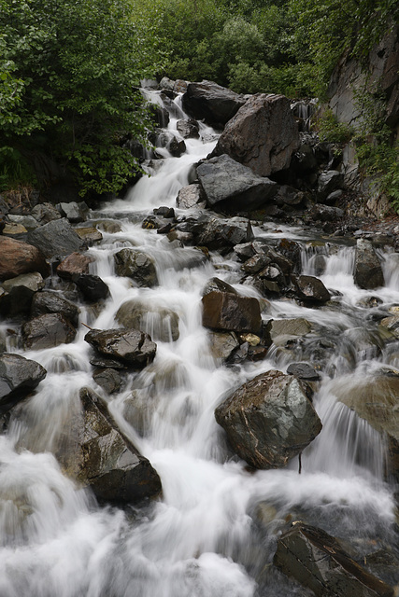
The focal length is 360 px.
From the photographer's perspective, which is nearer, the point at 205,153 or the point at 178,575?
the point at 178,575

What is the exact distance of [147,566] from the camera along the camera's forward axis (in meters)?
2.98

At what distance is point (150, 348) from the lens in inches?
192

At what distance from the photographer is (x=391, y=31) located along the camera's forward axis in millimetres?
10664

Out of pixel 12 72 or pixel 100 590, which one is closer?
pixel 100 590

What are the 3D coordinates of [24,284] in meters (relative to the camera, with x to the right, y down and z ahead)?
(-2.74, -0.21, 5.61)

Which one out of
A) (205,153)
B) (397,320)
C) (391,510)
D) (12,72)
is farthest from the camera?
(205,153)

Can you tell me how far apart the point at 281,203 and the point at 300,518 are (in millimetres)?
10446

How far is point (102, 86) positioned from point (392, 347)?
8.68 meters

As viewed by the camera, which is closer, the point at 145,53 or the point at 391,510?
the point at 391,510

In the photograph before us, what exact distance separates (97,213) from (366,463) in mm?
9235

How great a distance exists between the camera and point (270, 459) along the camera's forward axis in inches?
142

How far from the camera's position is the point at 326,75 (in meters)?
14.4

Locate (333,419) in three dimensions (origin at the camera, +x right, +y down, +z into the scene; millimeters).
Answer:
(1529, 1385, 4086)

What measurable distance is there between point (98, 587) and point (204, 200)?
1025 centimetres

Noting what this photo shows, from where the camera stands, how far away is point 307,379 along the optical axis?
183 inches

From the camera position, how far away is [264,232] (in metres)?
10.2

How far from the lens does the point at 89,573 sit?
291 centimetres

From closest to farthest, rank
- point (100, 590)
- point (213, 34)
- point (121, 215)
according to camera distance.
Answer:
1. point (100, 590)
2. point (121, 215)
3. point (213, 34)

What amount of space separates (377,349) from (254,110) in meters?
10.1

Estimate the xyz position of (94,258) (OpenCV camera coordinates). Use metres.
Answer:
(-2.08, -0.79, 7.10)

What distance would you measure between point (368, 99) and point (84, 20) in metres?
8.62

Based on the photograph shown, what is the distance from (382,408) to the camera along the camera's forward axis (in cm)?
389
